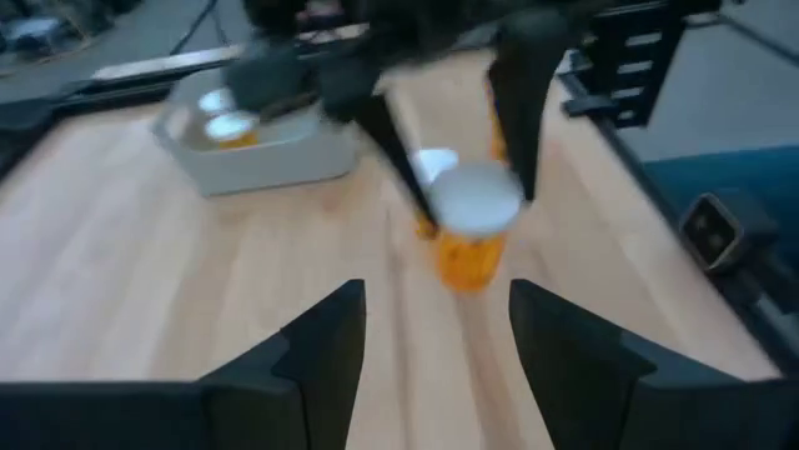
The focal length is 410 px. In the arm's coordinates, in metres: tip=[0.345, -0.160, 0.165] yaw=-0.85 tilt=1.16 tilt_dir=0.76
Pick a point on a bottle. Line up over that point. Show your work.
Bottle: pixel (472, 231)
Where the gripper would land: below the picture
Error right in the picture ≈ 0.017 m
Error up in the picture ≈ 0.066 m
Picture right, in the arm's axes = (cos(yaw), sin(yaw)) = (cos(-0.85), sin(-0.85)) = (0.660, -0.751)
Picture up, in the arm's axes = (-sin(yaw), cos(yaw)) = (0.751, 0.660)
Move = error right × picture right + error up × picture up = 0.017 × (0.660, -0.751) + 0.066 × (0.751, 0.660) = (0.061, 0.031) m
Target = tip + move = (0.345, -0.160) + (0.061, 0.031) = (0.406, -0.129) m
Length of the move = √(0.061² + 0.031²) = 0.068 m
Lined up already (within 0.02 m)? 0.068 ≥ 0.02, so no
